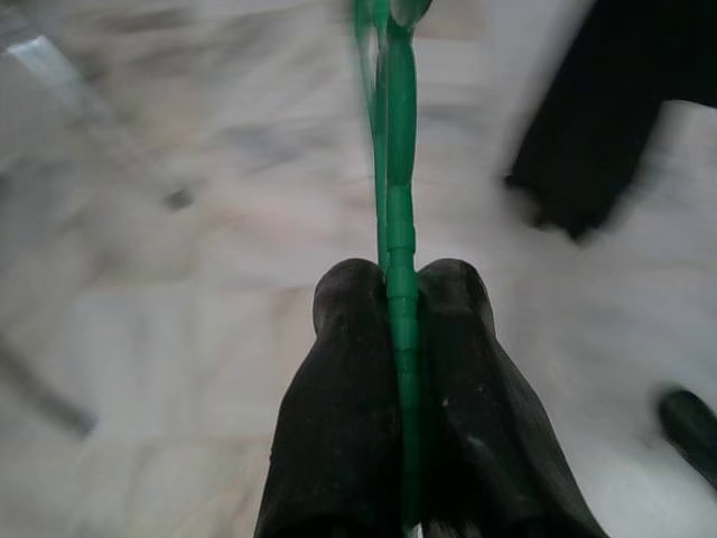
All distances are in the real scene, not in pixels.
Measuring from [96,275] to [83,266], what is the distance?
3.7cm

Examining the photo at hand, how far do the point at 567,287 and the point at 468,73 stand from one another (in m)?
0.44

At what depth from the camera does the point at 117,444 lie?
2.519ft

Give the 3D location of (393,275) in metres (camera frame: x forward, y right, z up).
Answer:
(0.080, 0.005, 0.000)

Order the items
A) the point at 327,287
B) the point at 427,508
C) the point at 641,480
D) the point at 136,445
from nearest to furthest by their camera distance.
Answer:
the point at 427,508 → the point at 327,287 → the point at 641,480 → the point at 136,445

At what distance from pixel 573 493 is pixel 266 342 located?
2.417 ft

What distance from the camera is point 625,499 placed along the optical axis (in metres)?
0.60

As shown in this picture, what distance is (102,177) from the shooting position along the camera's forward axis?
89.9cm

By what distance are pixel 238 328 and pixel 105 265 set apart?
29.4cm

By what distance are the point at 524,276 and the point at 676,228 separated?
11.36 inches

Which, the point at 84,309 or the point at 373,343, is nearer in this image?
the point at 373,343

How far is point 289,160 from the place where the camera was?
2.800ft

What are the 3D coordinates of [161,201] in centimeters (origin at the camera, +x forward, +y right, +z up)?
(85.9, -38.7, 13.8)

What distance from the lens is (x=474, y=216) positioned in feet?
2.62

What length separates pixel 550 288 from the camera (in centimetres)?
78.8

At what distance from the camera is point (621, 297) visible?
781mm

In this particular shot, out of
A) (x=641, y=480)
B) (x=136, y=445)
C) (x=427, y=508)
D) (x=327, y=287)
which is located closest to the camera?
(x=427, y=508)

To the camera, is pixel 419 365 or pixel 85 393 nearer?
pixel 419 365

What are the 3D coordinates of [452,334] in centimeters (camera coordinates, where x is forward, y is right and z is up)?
(6.8, 1.3, -0.9)

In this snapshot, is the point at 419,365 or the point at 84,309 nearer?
the point at 419,365

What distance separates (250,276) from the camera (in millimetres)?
801

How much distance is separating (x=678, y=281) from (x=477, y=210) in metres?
0.37

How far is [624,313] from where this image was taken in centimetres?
76.9
